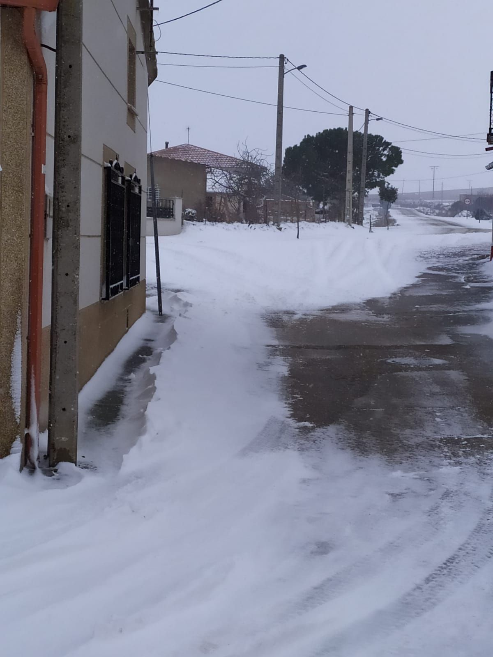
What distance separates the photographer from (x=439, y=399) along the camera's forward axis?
732cm

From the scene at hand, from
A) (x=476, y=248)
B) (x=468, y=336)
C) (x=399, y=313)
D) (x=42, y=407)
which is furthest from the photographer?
(x=476, y=248)

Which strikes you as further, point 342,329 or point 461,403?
point 342,329

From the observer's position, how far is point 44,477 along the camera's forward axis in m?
4.69

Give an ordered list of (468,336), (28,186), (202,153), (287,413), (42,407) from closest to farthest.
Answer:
(28,186)
(42,407)
(287,413)
(468,336)
(202,153)

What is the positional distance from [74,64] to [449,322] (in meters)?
9.30

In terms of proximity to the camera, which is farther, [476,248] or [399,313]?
[476,248]

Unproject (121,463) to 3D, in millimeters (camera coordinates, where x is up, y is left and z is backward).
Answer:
(-871, 802, -4988)

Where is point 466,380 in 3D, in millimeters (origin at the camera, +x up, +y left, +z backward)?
(-548, -2322, -8172)

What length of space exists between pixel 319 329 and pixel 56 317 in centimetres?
741

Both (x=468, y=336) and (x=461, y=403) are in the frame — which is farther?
(x=468, y=336)

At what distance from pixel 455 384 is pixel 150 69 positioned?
915 centimetres

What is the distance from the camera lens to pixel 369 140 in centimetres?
5094

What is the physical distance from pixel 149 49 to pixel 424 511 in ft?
34.4

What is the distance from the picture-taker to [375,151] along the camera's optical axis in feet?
167

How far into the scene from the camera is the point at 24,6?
447 cm

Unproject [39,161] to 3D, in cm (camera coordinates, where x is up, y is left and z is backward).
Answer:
(102, 126, -474)

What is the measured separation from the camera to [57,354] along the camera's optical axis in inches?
191

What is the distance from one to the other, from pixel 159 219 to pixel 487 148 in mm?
11638

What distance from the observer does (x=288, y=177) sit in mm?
51156

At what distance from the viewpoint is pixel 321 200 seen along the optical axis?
50594 mm

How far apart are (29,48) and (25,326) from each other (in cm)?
165

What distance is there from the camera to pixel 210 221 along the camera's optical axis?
36812 millimetres
